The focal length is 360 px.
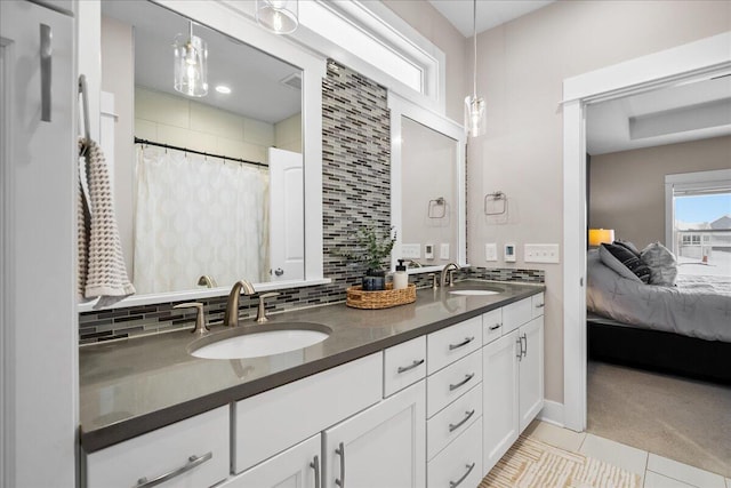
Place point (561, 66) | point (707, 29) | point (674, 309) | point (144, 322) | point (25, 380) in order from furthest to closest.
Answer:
1. point (674, 309)
2. point (561, 66)
3. point (707, 29)
4. point (144, 322)
5. point (25, 380)

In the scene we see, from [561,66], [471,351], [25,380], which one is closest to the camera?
[25,380]

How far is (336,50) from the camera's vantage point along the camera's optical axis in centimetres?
169

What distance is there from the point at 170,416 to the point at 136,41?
1.13 m

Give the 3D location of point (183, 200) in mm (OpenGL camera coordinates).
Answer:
(-632, 151, -1234)

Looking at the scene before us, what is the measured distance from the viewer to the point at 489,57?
8.62 ft

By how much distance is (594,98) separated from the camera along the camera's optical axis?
7.19 ft

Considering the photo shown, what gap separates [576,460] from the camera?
190 centimetres

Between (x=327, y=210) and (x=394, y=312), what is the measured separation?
1.88 feet

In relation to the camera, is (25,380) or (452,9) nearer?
(25,380)

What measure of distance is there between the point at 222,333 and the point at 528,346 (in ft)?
5.66

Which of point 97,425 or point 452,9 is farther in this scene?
point 452,9

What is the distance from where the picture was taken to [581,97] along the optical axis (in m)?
2.20

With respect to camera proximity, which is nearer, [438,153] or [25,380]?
[25,380]

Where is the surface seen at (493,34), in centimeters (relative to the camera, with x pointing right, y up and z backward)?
(94, 153, -261)

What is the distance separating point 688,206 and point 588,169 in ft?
4.54

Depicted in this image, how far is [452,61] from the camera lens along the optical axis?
2.61 metres

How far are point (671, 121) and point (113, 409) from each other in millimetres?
6038

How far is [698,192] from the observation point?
5000 millimetres

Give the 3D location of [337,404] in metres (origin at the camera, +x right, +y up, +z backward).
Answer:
(-0.07, -0.42, -0.94)

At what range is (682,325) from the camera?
2869 millimetres

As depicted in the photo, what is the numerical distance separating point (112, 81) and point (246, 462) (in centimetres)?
113

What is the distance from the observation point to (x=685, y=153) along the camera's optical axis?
5.05 meters
